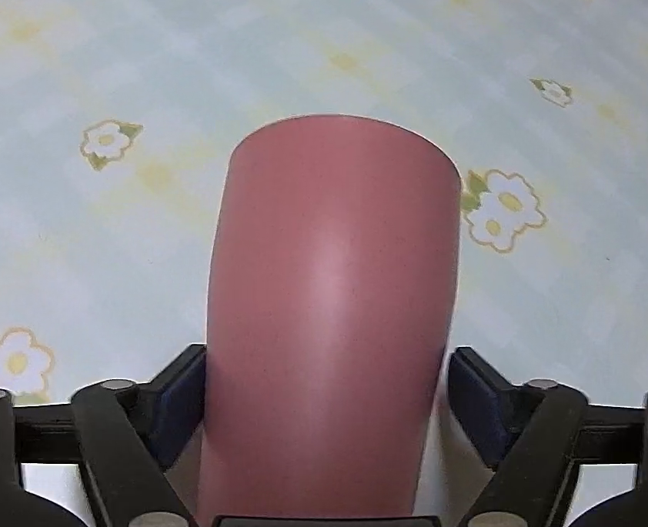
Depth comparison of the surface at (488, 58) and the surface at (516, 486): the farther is the surface at (488, 58).
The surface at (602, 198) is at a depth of 25.5 cm.
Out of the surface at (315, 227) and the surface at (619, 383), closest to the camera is the surface at (315, 227).
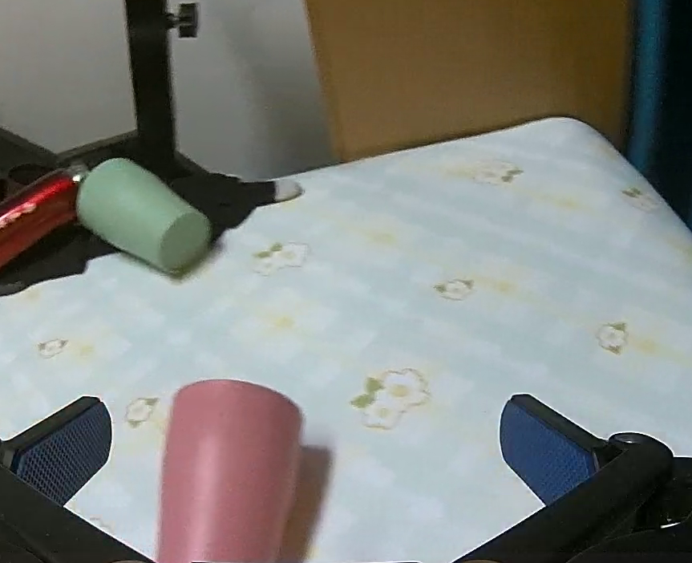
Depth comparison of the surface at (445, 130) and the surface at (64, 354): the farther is the surface at (445, 130).
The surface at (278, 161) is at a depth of 127.4 cm.
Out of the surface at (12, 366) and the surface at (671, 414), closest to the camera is the surface at (671, 414).
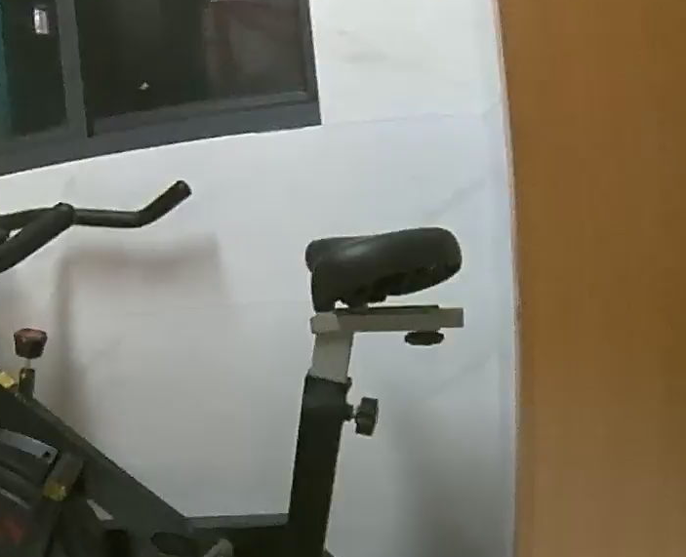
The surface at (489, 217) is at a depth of 120.1 cm.
